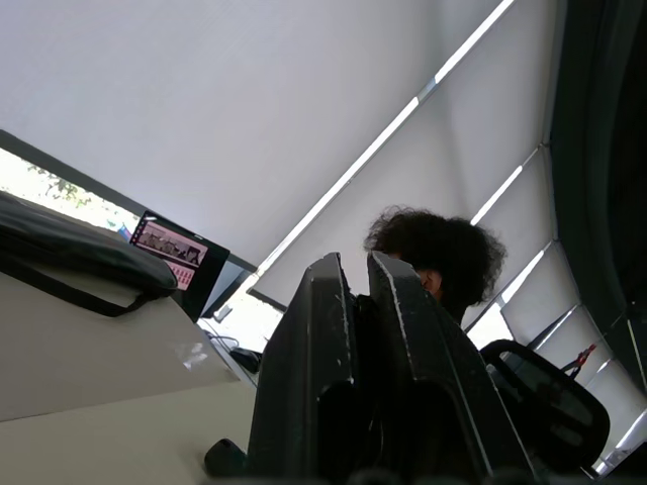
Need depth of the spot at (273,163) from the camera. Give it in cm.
125.5 cm

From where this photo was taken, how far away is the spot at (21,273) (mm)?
436 mm

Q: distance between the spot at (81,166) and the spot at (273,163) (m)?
0.566 m

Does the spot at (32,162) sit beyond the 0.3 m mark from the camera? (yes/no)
Yes

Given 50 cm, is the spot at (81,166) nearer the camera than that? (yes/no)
No

